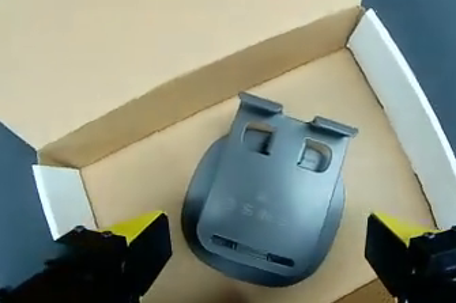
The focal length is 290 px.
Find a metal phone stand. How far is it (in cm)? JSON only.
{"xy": [267, 204], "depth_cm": 12.8}
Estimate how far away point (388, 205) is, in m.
0.149
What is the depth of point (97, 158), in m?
0.145
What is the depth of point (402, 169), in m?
0.154
